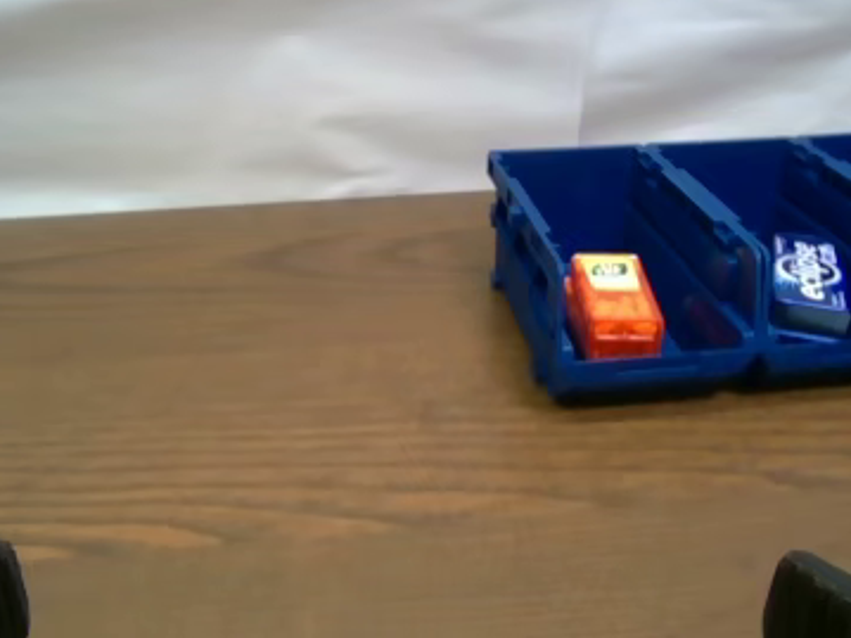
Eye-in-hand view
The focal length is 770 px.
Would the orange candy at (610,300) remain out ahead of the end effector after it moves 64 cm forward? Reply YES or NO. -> NO
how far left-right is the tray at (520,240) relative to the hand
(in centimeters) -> right by 5.7 cm
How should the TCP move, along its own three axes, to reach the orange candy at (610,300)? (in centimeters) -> right by 9.8 cm, down by 9.3 cm and forward by 28.6 cm
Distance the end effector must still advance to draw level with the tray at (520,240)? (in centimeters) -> 33.3 cm
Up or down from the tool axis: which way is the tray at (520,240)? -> down
